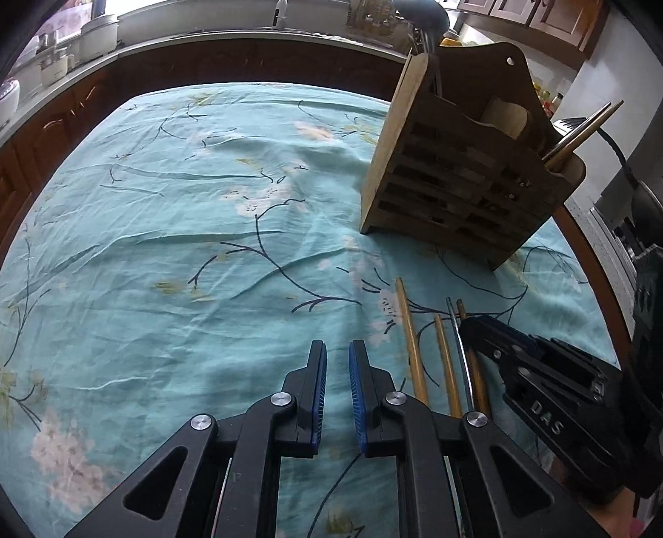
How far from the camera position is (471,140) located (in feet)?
0.417

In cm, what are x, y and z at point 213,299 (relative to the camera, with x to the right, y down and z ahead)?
(-6.8, 1.7, 14.2)

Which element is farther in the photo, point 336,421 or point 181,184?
point 181,184

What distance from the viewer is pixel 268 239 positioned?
0.174 metres

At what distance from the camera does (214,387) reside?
0.116 m

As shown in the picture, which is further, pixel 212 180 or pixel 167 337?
pixel 212 180

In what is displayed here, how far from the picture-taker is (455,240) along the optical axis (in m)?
0.196

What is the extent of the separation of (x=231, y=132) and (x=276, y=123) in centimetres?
5.6

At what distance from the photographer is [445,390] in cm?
13.9

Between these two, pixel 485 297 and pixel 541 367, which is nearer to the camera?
pixel 541 367

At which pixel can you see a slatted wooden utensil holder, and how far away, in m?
(464, 178), 0.150 m

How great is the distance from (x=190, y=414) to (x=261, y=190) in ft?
0.546

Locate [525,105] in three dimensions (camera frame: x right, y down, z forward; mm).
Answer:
(154, -134, 137)

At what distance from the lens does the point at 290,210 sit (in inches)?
7.61

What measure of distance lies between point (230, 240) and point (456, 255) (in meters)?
0.179

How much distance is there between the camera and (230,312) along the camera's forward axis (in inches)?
5.53

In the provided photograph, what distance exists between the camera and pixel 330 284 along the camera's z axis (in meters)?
0.165

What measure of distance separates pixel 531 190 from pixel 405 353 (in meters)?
0.146

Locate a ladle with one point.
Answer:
(422,12)

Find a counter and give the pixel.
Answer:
(120, 54)
